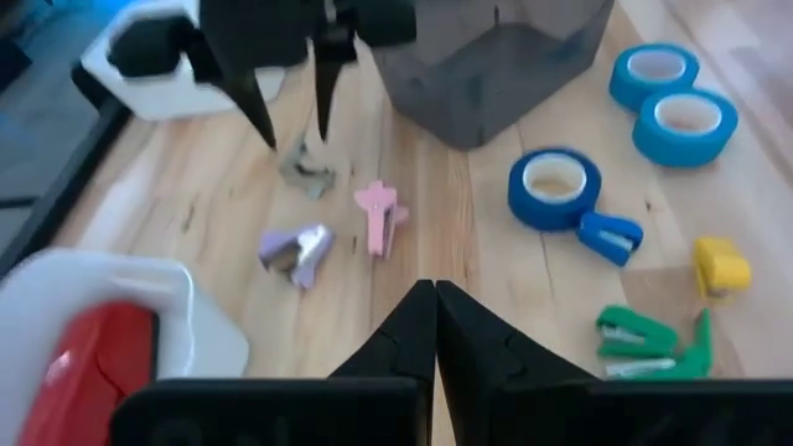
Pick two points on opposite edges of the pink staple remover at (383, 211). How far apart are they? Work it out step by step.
Physical size ≈ 4.7 cm
Endpoints: (375, 181), (391, 242)
Size in pixels = sqrt((391 - 375)^2 + (242 - 181)^2) = 63 px
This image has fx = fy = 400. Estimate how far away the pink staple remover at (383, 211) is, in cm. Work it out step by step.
Depth = focal length * physical size / size in pixels = 400 * 4.7 / 63 = 29.8 cm
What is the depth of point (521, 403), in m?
0.051
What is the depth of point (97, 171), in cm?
43.6
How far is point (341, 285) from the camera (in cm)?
29.2
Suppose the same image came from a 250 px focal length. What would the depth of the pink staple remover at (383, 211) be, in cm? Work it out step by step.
Depth = focal length * physical size / size in pixels = 250 * 4.7 / 63 = 18.7 cm
